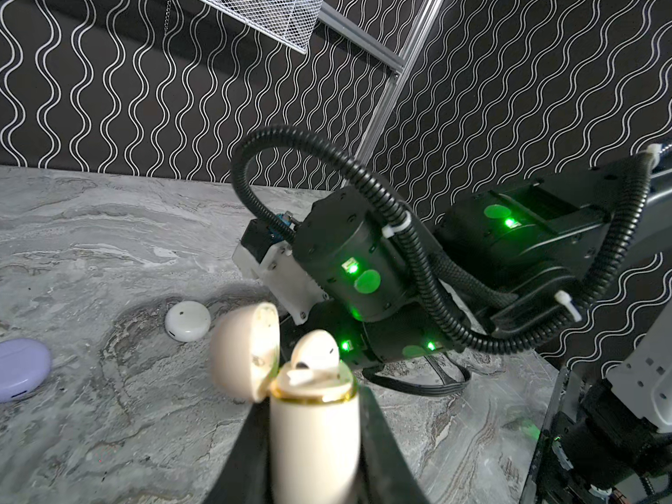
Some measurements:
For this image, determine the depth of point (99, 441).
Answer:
Estimated at 233 mm.
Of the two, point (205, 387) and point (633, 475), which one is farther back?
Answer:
Point (633, 475) is deeper.
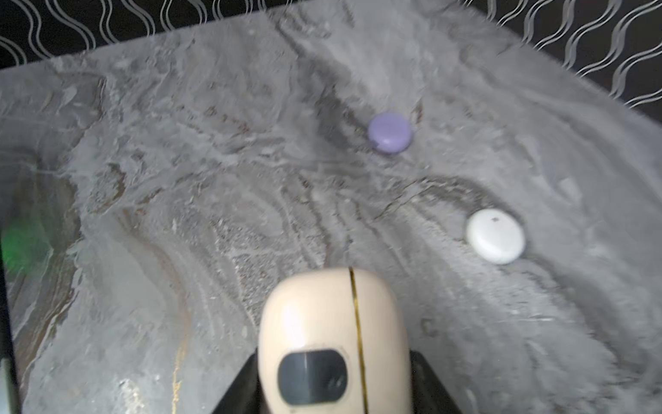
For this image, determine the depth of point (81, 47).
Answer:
Estimated at 413 mm.
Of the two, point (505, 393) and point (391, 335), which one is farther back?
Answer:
Point (505, 393) is deeper.
